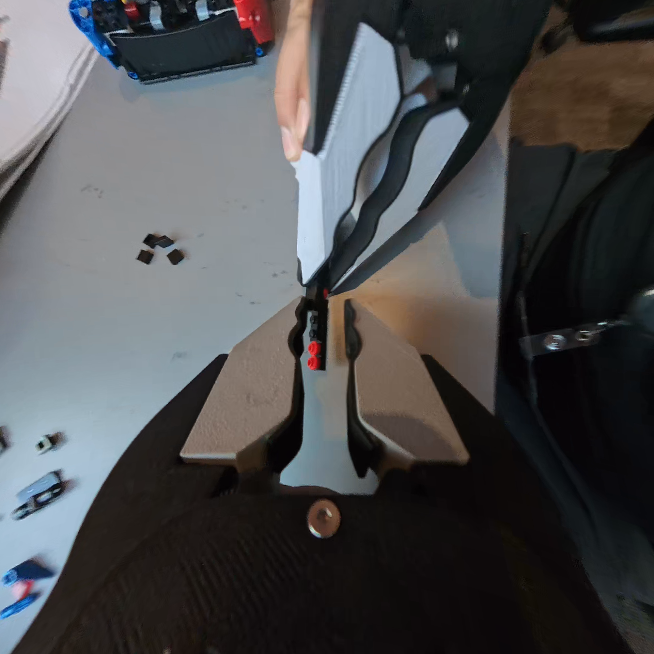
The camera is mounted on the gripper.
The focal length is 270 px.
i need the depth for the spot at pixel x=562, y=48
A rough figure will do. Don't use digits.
ninety-two centimetres
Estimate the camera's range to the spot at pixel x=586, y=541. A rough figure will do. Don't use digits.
twenty-one centimetres
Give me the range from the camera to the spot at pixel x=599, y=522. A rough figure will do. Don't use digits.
twenty centimetres
